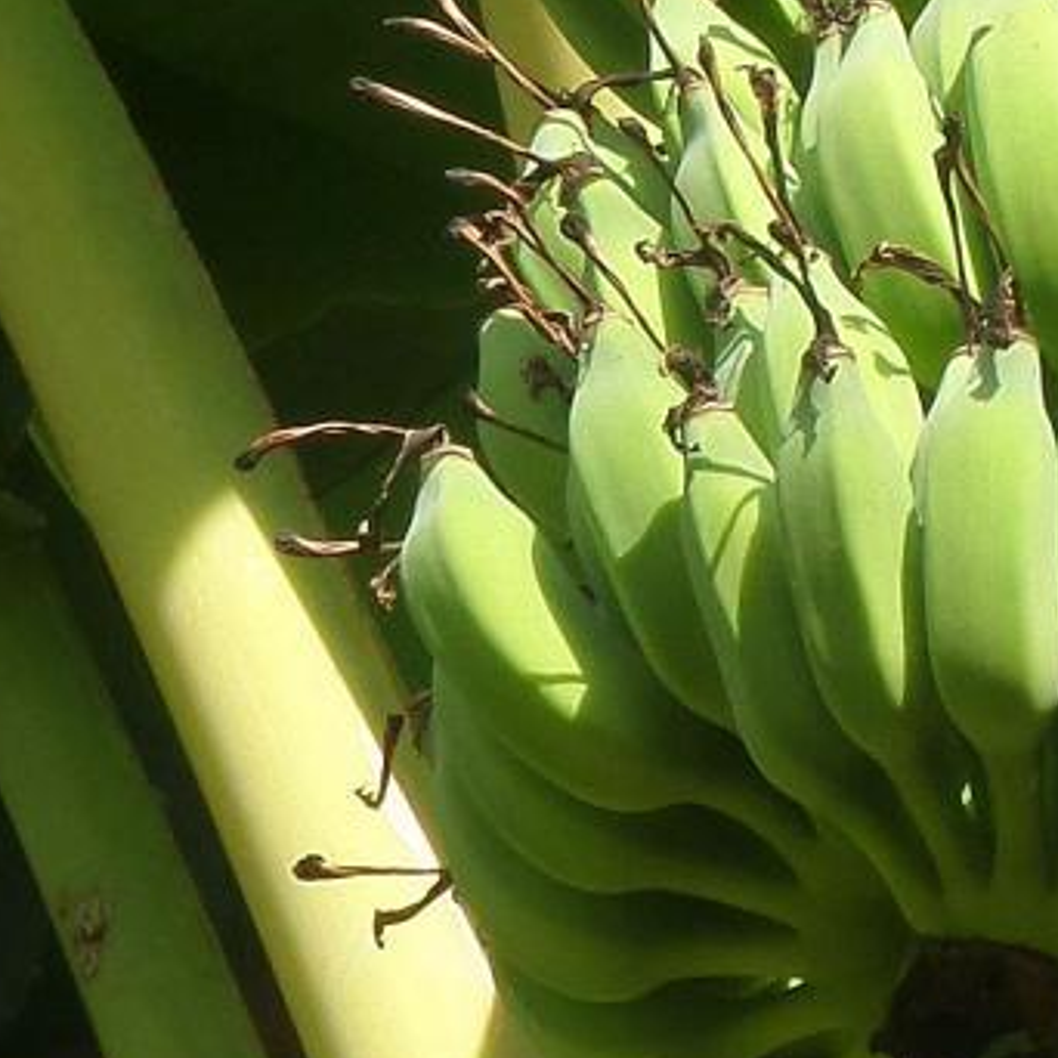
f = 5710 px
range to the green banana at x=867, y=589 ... 1.26 metres
